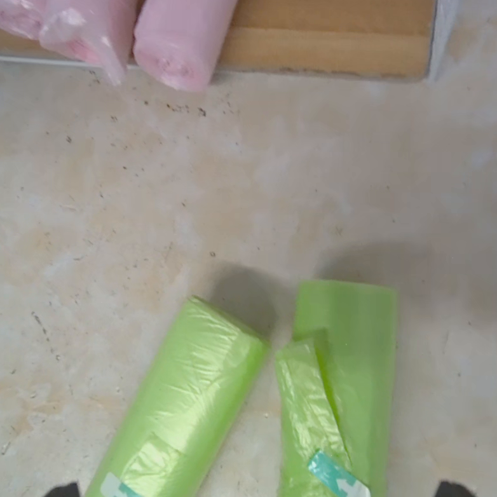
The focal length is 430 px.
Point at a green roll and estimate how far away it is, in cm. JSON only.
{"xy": [338, 361], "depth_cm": 18.9}
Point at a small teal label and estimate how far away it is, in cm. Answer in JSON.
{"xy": [113, 489], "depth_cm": 20.2}
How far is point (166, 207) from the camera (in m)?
0.264
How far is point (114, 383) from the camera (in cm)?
25.5
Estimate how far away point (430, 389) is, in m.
0.223
